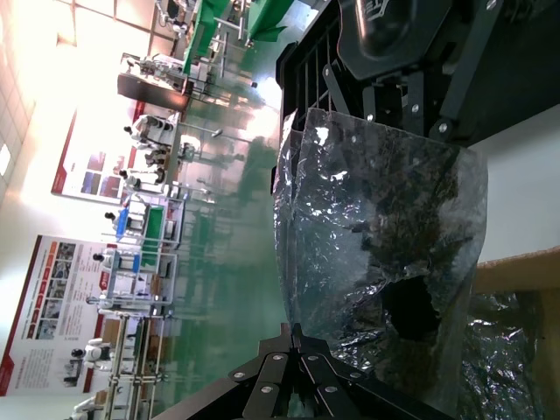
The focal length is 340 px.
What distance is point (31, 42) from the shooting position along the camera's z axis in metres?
6.004

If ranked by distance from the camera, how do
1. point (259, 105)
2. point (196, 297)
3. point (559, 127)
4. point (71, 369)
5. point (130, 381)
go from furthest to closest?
point (71, 369) → point (130, 381) → point (196, 297) → point (259, 105) → point (559, 127)

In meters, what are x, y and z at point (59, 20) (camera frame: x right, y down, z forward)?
(-4.299, -3.708, 6.701)

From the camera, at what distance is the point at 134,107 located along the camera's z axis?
734.4cm

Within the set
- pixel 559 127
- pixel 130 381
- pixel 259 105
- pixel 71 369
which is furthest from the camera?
pixel 71 369

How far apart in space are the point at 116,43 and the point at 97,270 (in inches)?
184.58

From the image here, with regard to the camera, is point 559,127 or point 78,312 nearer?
point 559,127

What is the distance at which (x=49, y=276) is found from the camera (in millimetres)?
6238

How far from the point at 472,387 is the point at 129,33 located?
8.287 meters

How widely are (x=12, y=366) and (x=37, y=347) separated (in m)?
0.415

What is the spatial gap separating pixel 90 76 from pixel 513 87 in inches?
328.41

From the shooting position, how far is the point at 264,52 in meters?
4.040

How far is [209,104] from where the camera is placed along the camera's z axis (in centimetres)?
618.9

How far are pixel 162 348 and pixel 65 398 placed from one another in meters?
2.104

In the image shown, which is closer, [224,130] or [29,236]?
[224,130]

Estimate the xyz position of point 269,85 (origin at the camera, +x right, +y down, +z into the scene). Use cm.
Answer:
(-9.4, -133.3, 371.5)

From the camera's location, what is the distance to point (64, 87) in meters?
6.881

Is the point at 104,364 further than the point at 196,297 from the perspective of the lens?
Yes

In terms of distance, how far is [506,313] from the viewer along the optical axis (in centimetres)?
35.8

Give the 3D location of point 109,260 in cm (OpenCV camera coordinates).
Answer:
(-303.7, 93.9, 617.8)

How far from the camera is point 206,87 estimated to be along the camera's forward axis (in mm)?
6552

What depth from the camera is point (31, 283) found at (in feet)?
20.046

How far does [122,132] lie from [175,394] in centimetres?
515.3
